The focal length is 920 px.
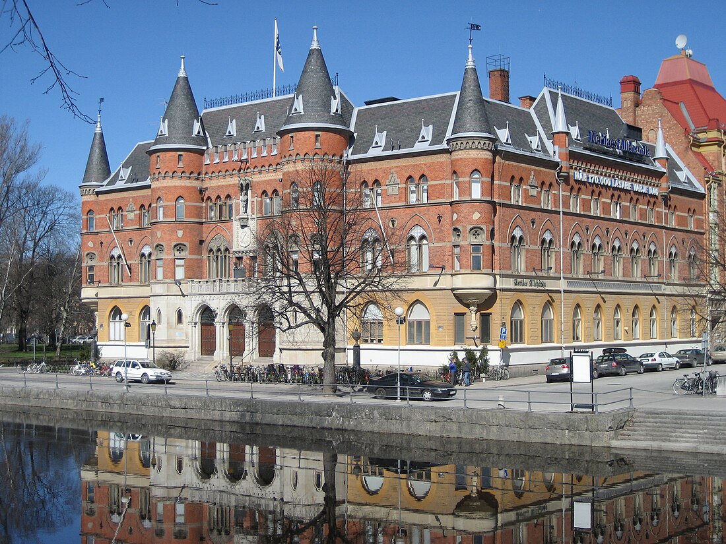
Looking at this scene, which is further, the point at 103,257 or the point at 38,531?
the point at 103,257

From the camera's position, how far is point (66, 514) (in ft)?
86.3

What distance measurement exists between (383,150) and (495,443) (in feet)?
88.2

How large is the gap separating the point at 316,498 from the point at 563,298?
33599mm

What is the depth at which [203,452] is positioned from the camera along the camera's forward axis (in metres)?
35.2

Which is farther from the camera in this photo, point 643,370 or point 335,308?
point 643,370

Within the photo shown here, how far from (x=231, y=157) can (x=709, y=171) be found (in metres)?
37.8

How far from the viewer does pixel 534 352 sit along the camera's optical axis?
55.0m

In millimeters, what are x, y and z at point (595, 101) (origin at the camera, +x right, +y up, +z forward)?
(17255, 12629, 68312)

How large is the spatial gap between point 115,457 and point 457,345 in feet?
76.8

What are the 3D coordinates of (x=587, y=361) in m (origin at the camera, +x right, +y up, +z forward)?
(8.08, -3.21, 33.22)

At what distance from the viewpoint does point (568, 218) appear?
193 feet

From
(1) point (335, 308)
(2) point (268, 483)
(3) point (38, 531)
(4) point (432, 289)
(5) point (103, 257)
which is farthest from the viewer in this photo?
(5) point (103, 257)

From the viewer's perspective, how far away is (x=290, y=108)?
2291 inches

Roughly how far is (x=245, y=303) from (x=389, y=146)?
43.3 feet

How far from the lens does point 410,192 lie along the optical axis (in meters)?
55.2

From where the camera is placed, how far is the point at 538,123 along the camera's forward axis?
6028cm

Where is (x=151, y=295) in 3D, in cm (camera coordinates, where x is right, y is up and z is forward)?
(-1424, -160, 6200)

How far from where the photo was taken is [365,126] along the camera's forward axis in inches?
2313

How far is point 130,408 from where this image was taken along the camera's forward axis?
1711 inches

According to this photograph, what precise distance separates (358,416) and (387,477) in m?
7.02

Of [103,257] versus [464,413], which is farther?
[103,257]

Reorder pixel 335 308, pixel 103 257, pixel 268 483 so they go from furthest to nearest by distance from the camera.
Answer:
1. pixel 103 257
2. pixel 335 308
3. pixel 268 483
